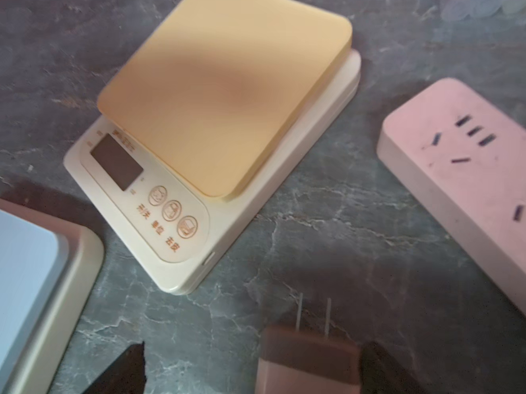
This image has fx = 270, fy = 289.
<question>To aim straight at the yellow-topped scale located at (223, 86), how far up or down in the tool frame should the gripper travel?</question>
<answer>That's 3.0 inches up, gripper frame.</answer>
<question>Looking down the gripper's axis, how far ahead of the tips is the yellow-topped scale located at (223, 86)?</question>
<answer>I'd say 4.4 inches.</answer>
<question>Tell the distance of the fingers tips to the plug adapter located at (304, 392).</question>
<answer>Around 1.2 inches to the plug adapter located at (304, 392).</answer>
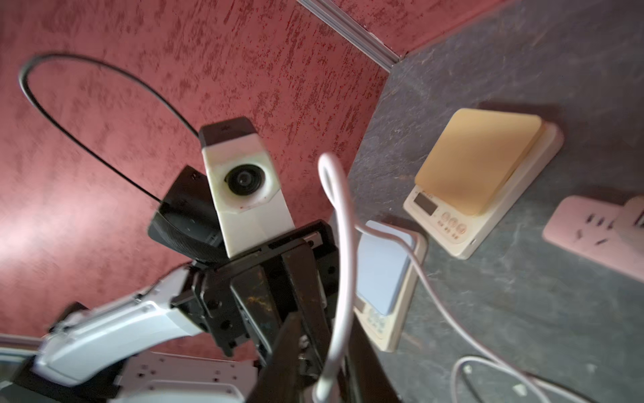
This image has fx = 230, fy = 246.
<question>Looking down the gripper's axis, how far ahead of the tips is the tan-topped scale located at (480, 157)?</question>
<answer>I'd say 8.8 inches.</answer>
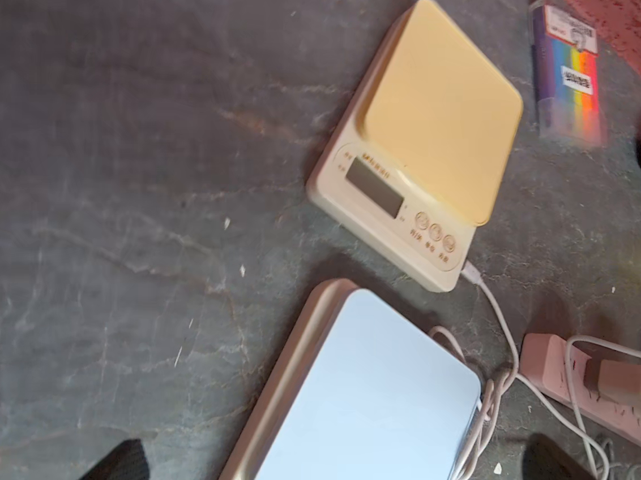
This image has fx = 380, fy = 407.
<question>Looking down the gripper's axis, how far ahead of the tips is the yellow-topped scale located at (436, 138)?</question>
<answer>I'd say 8.5 inches.</answer>
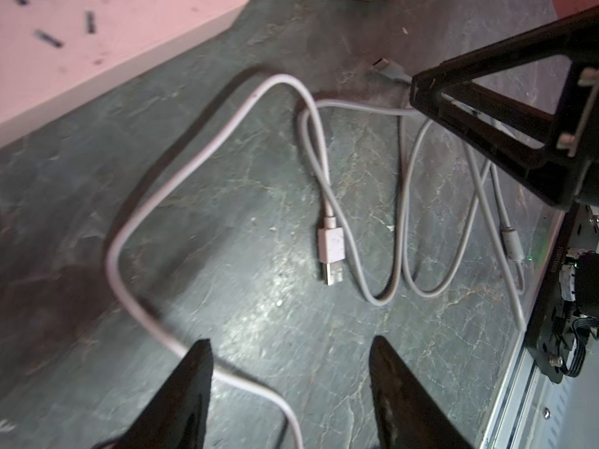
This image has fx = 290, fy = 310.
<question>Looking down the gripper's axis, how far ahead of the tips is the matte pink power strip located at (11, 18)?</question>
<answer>I'd say 1.5 inches.</answer>
